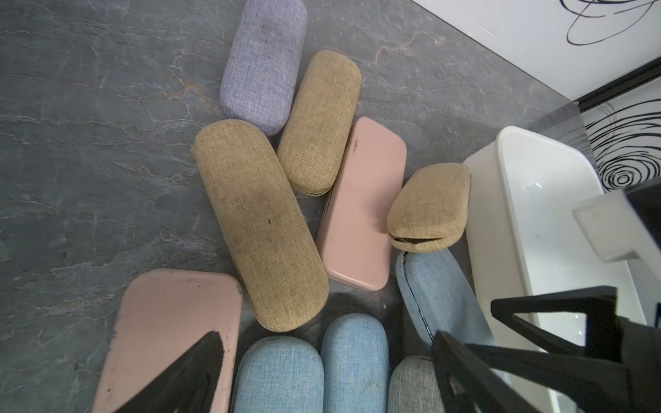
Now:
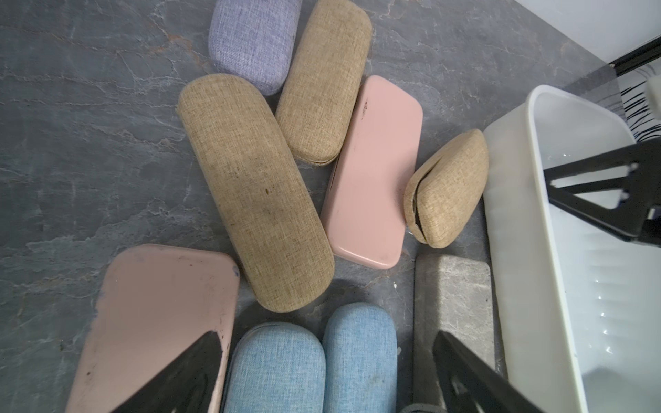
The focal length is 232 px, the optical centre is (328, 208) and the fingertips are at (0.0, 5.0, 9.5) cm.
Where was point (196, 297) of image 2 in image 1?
[204, 315]
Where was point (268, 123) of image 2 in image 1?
[271, 162]
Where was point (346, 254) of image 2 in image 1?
[339, 277]
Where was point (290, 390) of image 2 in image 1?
[292, 397]
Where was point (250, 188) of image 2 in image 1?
[255, 219]
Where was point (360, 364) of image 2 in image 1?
[356, 370]
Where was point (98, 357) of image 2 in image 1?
[117, 375]
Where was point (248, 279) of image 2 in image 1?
[251, 301]
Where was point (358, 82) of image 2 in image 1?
[349, 124]
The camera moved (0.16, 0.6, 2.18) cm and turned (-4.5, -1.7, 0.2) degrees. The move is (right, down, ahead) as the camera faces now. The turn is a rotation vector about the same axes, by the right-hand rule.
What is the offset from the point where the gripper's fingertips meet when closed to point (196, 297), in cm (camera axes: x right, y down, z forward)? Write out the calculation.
Same point in image 1: (204, 315)
Lens distortion: small
Corrected for the turn = (204, 315) rotated by (4.5, 1.7, -0.2) degrees = (217, 293)
Disparity in x = 217 - 196 = 21 px
Pixels from centre = 217 - 328 = -111 px
Depth = (focal length * move right - pixels from centre * move ahead) / disparity = (232 * 0.16 - (-111) * 2.18) / 21 = (37.12 - (-241.98)) / 21 = 279.1 / 21 = 13.3 cm
Right of the camera ≈ -7.6 cm
Down from the camera ≈ 4.8 cm
From the fingertips = (right, down, depth) - fingertips = (-7.6, 4.8, 13.3) - (0.0, 5.0, 9.5) = (-7.6, -0.2, 3.8) cm
Between the fingers? no
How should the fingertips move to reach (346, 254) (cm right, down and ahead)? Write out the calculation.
Same point in image 1: (339, 277)
Lens distortion: small
Corrected for the turn = (339, 277) rotated by (4.5, 1.7, -0.2) degrees = (346, 258)
Disparity in y = 258 - 254 = 4 px, too small to triangulate
Estimated depth ≈ 17.6 cm
Right of the camera ≈ 1.4 cm
Down from the camera ≈ 3.3 cm
From the fingertips = (right, down, depth) - fingertips = (1.4, 3.3, 17.6) - (0.0, 5.0, 9.5) = (1.4, -1.7, 8.1) cm
Between the fingers? no
